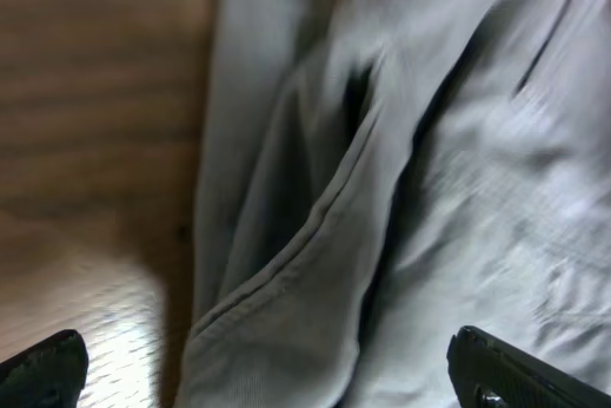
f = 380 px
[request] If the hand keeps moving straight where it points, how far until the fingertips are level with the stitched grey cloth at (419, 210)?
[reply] 0.097 metres or so.
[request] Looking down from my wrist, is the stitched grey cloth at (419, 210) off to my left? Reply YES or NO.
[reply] NO
